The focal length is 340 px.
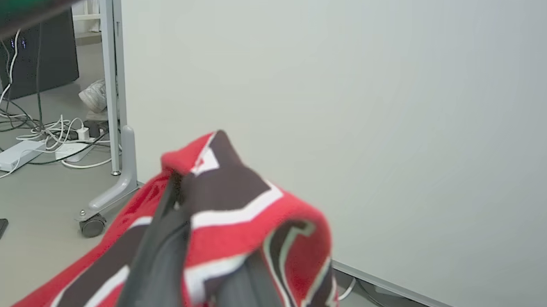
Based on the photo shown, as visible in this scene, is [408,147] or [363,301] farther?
[363,301]

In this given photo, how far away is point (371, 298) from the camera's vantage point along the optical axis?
0.797 metres

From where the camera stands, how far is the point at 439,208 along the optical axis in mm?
652

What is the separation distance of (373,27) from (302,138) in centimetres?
23.0

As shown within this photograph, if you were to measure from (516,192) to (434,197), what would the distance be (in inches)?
4.44

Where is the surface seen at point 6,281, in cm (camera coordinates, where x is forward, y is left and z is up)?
(64.1, 57.6, -28.4)

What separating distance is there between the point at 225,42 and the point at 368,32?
0.867ft

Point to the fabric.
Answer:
[247,214]

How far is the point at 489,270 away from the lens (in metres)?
0.662

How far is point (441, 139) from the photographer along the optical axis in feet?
1.995

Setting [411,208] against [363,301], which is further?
[363,301]

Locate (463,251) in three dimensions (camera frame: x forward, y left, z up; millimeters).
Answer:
(665, -325, -170)

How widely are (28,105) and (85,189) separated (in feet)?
2.868

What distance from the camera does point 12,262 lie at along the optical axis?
0.686 m

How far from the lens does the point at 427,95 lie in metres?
0.591

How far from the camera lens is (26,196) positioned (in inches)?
35.37

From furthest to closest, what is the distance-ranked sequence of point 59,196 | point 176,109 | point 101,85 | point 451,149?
point 101,85, point 59,196, point 176,109, point 451,149

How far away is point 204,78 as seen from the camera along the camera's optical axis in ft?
2.377
